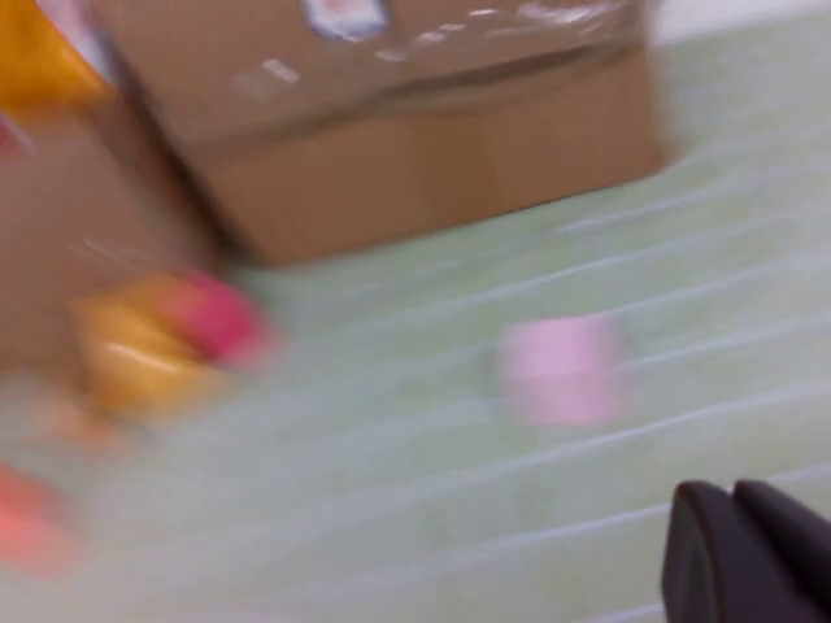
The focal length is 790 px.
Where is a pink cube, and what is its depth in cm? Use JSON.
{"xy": [561, 367], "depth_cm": 33.4}
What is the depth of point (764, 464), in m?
0.31
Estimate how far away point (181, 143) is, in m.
0.46
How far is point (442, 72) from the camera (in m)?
0.42
